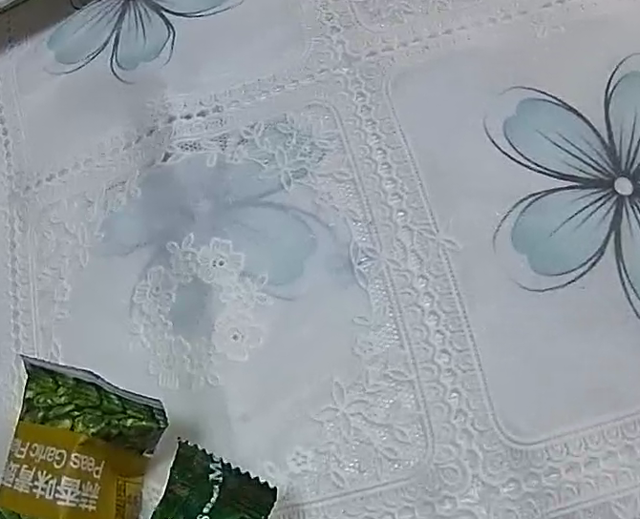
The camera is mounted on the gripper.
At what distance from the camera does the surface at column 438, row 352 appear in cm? 17.9cm.
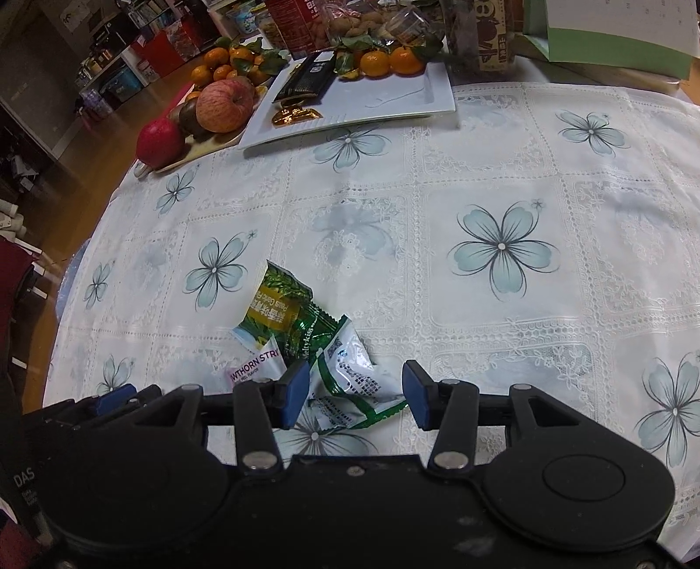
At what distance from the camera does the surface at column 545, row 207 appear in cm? 22.1cm.
